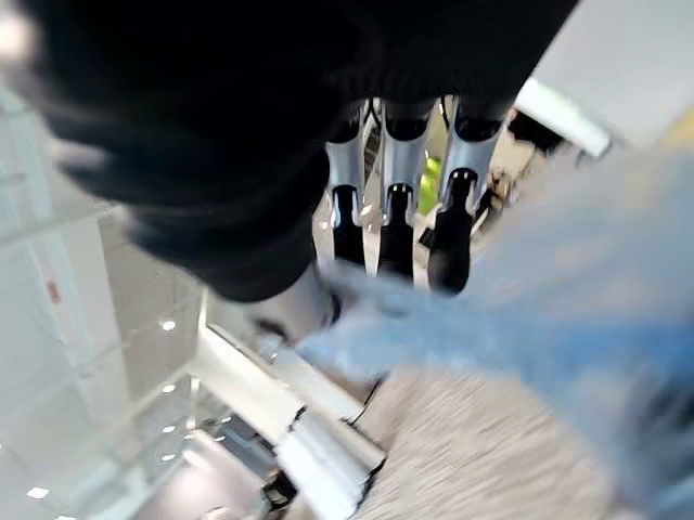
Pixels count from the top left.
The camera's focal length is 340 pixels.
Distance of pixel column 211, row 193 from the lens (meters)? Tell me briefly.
From the viewpoint of this photo, pixel column 211, row 193 is 0.096 meters away.

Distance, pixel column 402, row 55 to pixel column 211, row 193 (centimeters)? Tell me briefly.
Measured point to point, pixel column 402, row 55 and pixel column 211, row 193 are 6.0 centimeters apart.

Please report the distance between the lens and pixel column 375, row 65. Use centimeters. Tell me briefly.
Pixel column 375, row 65 appears at a camera distance of 5.8 centimeters.

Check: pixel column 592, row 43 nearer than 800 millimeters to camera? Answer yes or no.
no

